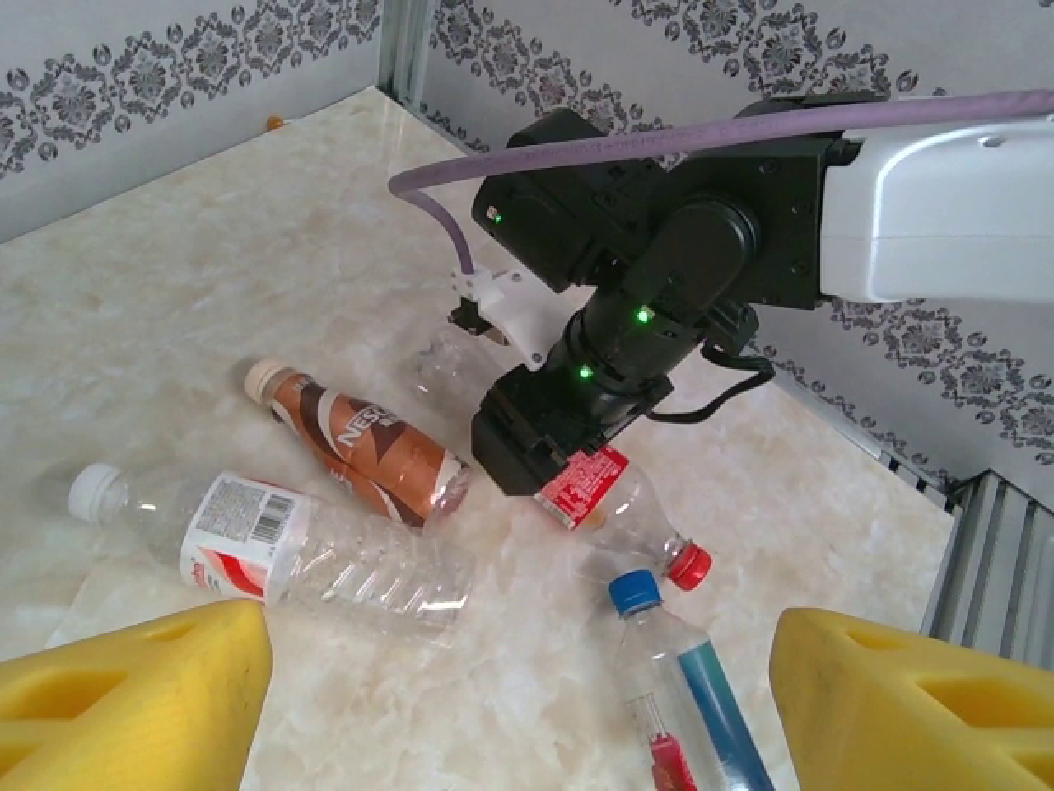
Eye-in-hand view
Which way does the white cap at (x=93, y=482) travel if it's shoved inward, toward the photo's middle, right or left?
right
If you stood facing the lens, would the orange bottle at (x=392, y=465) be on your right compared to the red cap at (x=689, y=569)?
yes
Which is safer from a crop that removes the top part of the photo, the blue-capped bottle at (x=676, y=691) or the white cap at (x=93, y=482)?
the blue-capped bottle
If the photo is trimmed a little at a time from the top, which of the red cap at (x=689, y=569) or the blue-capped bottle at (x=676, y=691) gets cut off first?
the red cap
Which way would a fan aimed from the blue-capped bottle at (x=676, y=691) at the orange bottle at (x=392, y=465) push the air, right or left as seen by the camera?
left
